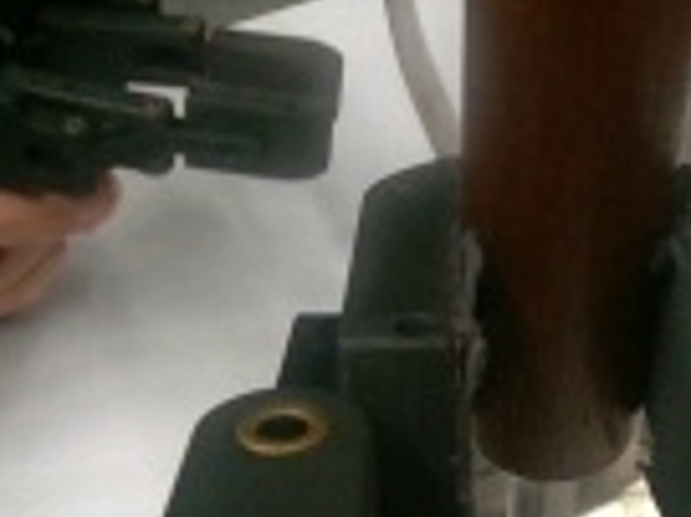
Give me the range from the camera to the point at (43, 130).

11.4 inches, roughly.

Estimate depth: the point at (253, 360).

It's 15.1 inches away.

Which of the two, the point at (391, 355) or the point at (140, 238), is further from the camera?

The point at (140, 238) is more distant.

